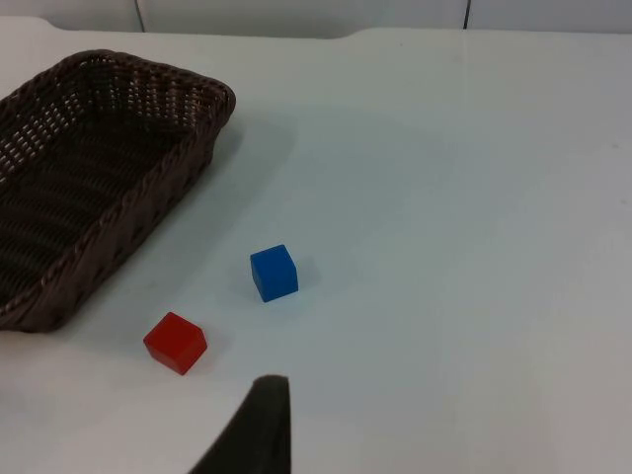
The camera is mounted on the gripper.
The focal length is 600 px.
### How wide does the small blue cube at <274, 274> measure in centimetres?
~3.4cm

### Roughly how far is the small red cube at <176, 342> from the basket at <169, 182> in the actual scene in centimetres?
~13.5cm

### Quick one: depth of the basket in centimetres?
~48.3cm

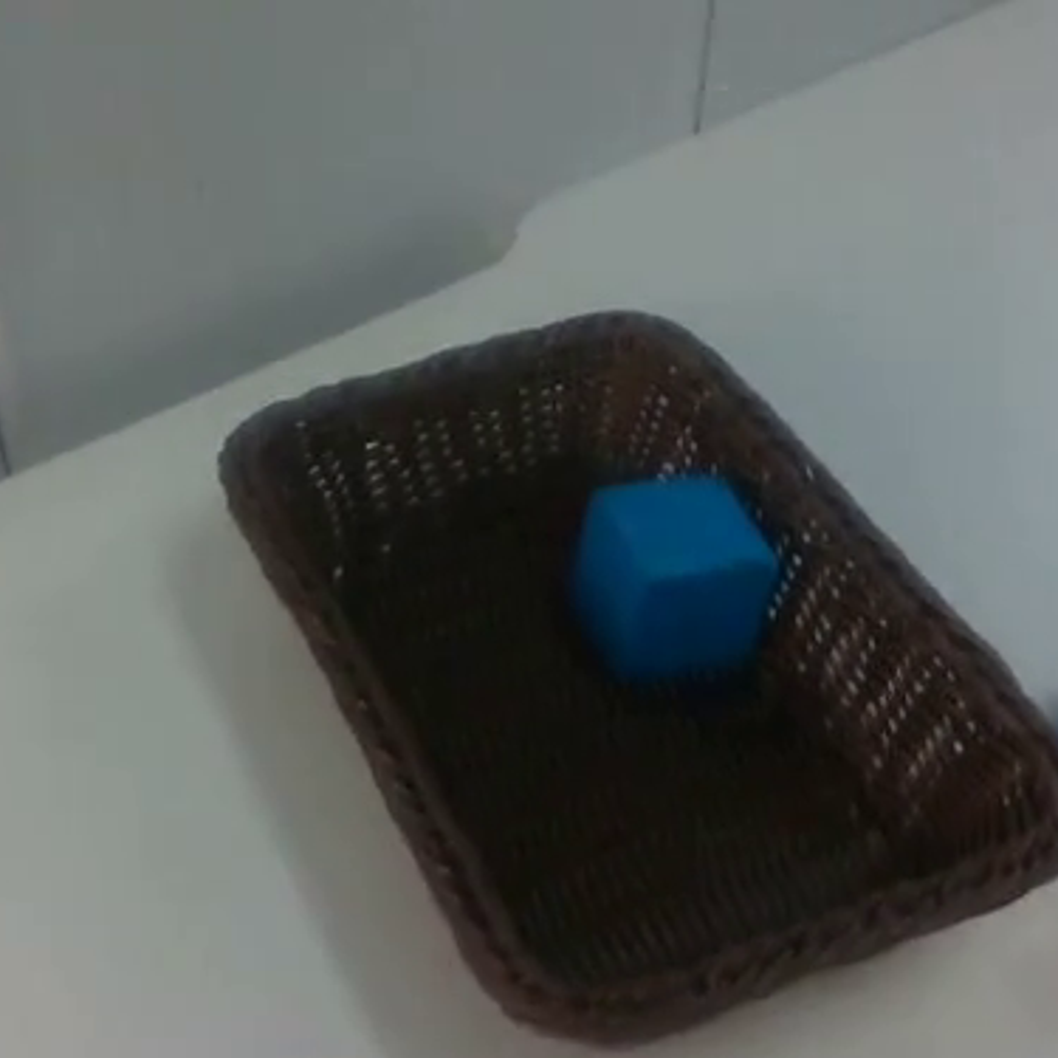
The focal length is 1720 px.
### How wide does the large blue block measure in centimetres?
~7.5cm

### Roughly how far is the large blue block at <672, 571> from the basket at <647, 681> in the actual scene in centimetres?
~5.0cm

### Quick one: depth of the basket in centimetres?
~60.3cm

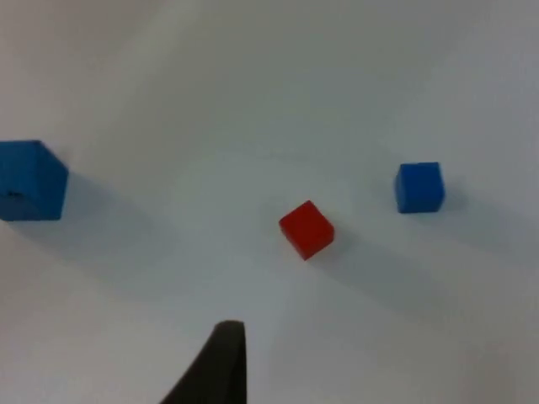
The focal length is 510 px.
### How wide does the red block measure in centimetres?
~3.1cm

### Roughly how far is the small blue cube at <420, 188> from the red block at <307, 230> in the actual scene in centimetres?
~8.7cm

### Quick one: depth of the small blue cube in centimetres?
~37.3cm

